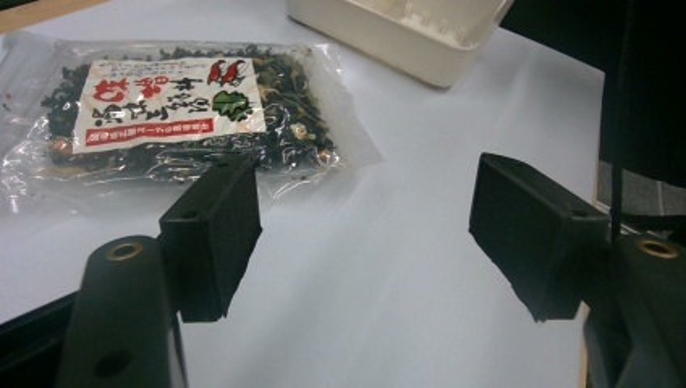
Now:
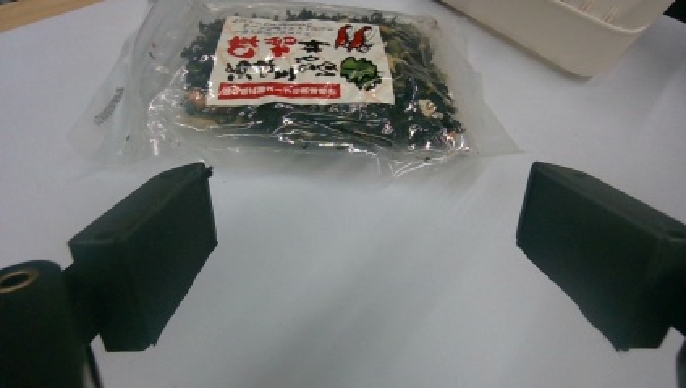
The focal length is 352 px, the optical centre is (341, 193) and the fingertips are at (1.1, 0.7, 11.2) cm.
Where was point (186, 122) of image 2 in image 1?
[49, 174]
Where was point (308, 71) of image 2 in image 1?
[180, 109]
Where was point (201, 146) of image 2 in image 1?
[69, 196]
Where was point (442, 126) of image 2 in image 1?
[314, 146]
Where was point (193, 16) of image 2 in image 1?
[55, 63]
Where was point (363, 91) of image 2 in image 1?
[235, 122]
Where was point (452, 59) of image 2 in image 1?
[324, 83]
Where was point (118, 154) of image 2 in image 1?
out of view
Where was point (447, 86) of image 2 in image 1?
[318, 109]
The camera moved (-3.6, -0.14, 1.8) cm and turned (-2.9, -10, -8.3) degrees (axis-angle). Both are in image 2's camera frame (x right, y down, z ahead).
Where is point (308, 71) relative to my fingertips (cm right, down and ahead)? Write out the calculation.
In image 1: (180, 109)
Lens distortion: small
Without the rotation = (180, 109) rotated by (2.9, 10, 8.3) degrees = (262, 78)
Disparity in x = 262 - 308 = -46 px
Pixels from centre = 262 - 341 = -79 px
Depth = (focal length * move right - pixels from centre * move ahead) / disparity = (352 * (-3.6) - (-79) * 1.8) / (-46) = (-1267.2 - (-142.2)) / (-46) = -1125 / (-46) = 24.5 cm
Right of the camera = (x - centre x) * depth / focal length = (308 - 341) * 24.5 / 352 = -2.3 cm
Down from the camera = (y - centre y) * depth / focal length = (71 - 193) * 24.5 / 352 = -8.5 cm
From the fingertips = (right, down, depth) - fingertips = (-2.3, -8.5, 24.5) - (1.1, 0.7, 11.2) = (-3.4, -9.2, 13.3) cm
Would closing now pinch that exact spot? no
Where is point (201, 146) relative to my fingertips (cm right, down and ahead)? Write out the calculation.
In image 1: (69, 196)
Lens distortion: small
Without the rotation = (69, 196) rotated by (2.9, 10, 8.3) degrees = (159, 148)
Disparity in x = 159 - 201 = -42 px
Pixels from centre = 159 - 341 = -182 px
Depth = (focal length * move right - pixels from centre * move ahead) / disparity = (352 * (-3.6) - (-182) * 1.8) / (-42) = (-1267.2 - (-327.6)) / (-42) = -939.6 / (-42) = 22.4 cm
Right of the camera = (x - centre x) * depth / focal length = (201 - 341) * 22.4 / 352 = -8.9 cm
Down from the camera = (y - centre y) * depth / focal length = (146 - 193) * 22.4 / 352 = -3.0 cm
From the fingertips = (right, down, depth) - fingertips = (-8.9, -3.0, 22.4) - (1.1, 0.7, 11.2) = (-10.0, -3.7, 11.2) cm
Would closing now pinch that exact spot? no
